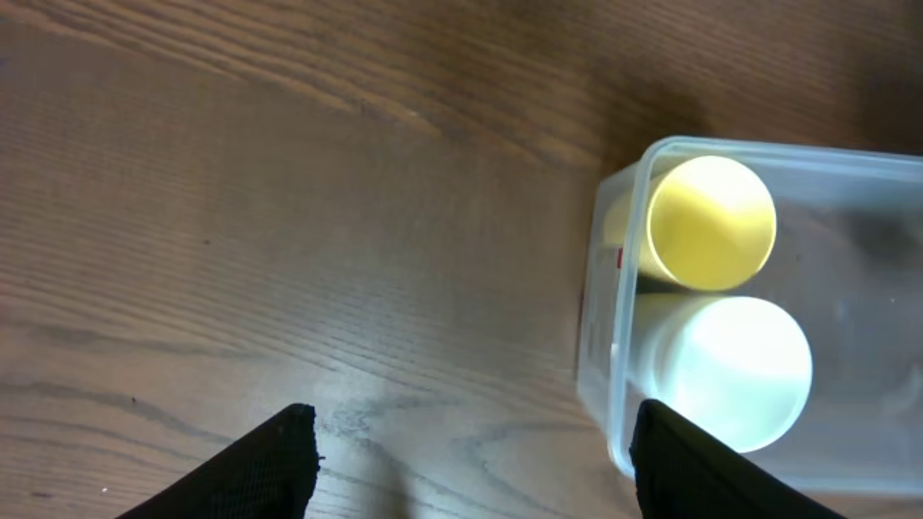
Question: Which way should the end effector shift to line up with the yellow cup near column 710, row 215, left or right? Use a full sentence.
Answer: The yellow cup near column 710, row 215 is positioned to the gripper's right.

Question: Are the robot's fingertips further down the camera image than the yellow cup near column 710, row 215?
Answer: Yes.

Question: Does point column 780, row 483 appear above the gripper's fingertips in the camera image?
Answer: No.

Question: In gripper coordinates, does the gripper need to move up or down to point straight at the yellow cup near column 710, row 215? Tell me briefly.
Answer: It's down.

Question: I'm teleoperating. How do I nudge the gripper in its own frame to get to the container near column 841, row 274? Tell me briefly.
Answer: The gripper should go 11.7in right, 3.9in down and 9.9in forward.

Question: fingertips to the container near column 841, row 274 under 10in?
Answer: No.

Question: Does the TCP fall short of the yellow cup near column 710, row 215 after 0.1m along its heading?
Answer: Yes.

